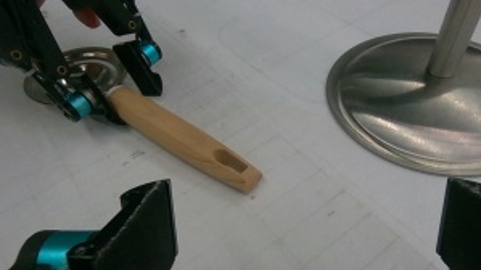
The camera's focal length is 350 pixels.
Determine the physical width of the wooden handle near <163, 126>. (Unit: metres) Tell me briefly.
Close to 0.019 m.
